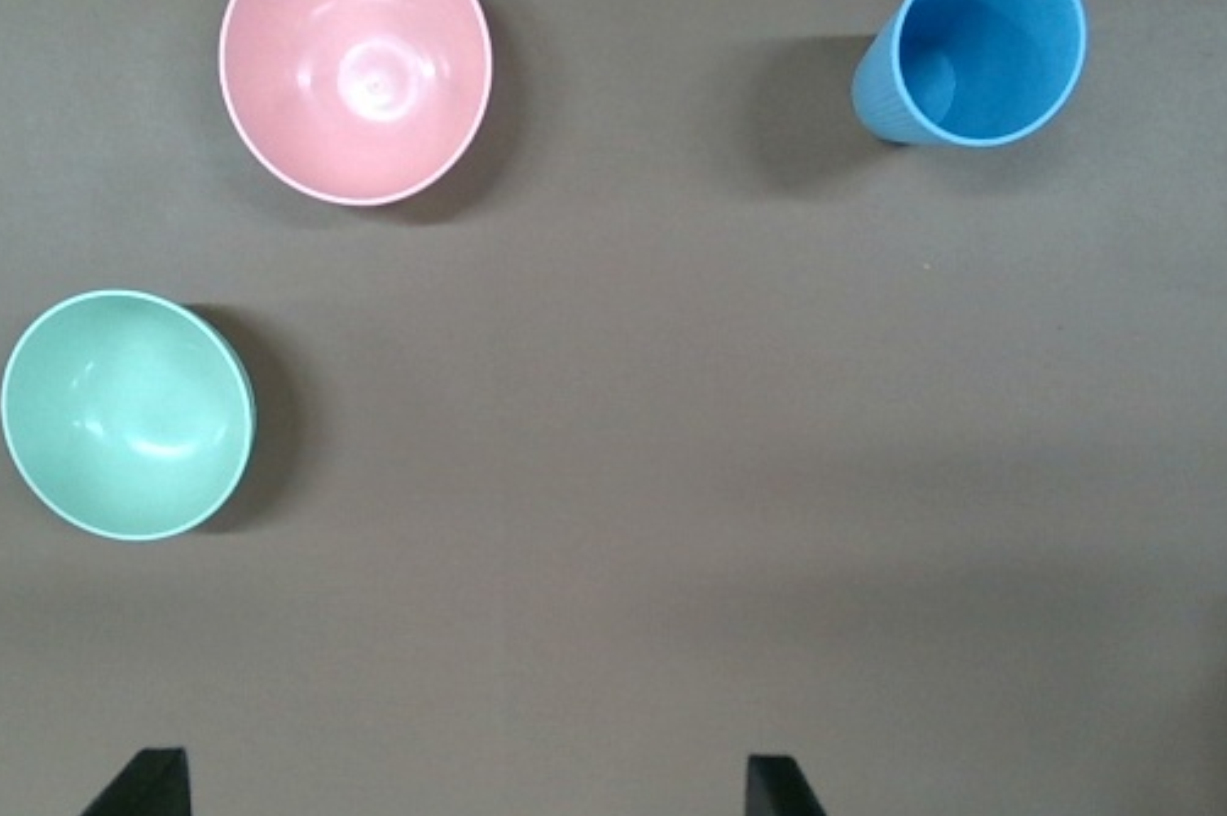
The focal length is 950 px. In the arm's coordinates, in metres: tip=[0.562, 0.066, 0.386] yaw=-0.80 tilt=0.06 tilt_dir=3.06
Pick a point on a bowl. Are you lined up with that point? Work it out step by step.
Bowl: at (355, 35)
Going straight down, the gripper lands at: (543, 431)
Error right in the picture ≈ -0.096 m
Error up in the picture ≈ 0.216 m
Picture right, in the arm's axes = (cos(yaw), sin(yaw)) = (cos(-0.80), sin(-0.80)) = (0.697, -0.717)
Picture up, in the arm's axes = (-sin(yaw), cos(yaw)) = (0.717, 0.697)
Move = error right * picture right + error up * picture up = -0.096 * (0.697, -0.717) + 0.216 * (0.717, 0.697) = (0.088, 0.219) m
Goal = tip + move = (0.562, 0.066) + (0.088, 0.219) = (0.650, 0.285) m
Length of the move = sqrt(0.088^2 + 0.219^2) = 0.236 m
Lined up (within 0.02 m)? 0.236 >= 0.02, so no
